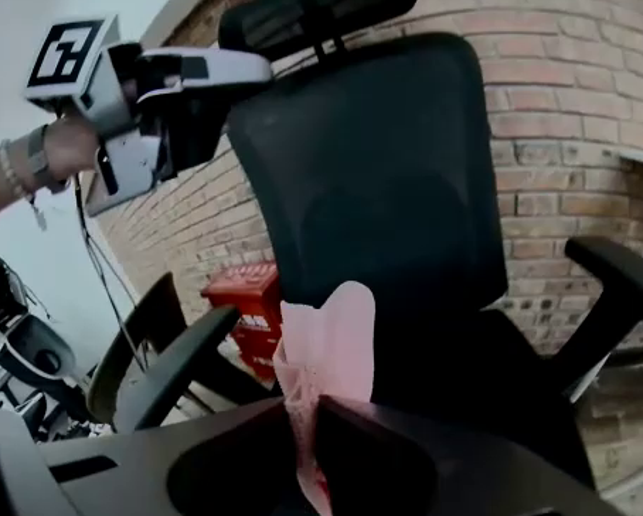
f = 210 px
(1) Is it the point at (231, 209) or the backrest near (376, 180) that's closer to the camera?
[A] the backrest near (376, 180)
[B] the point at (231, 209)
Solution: A
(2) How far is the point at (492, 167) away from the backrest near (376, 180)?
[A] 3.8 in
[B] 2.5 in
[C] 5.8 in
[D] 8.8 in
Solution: D
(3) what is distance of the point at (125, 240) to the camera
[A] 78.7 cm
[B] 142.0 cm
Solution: B
